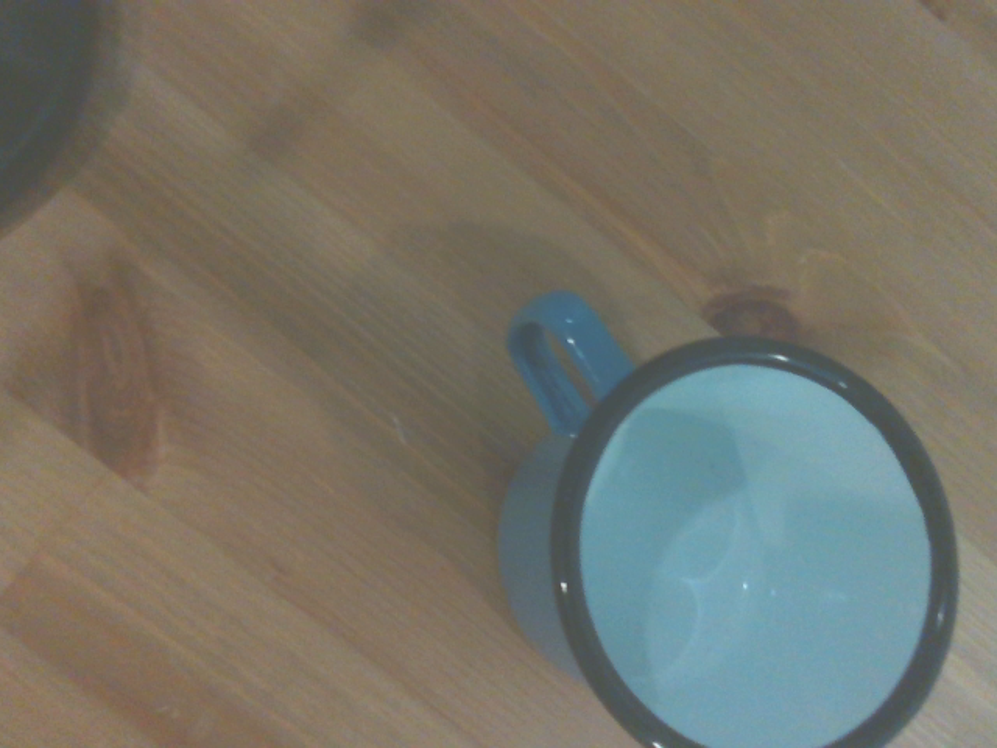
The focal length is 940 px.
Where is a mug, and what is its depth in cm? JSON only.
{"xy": [728, 536], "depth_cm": 26.9}
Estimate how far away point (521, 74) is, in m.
0.285
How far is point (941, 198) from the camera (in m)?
0.312
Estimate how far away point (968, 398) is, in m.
0.302
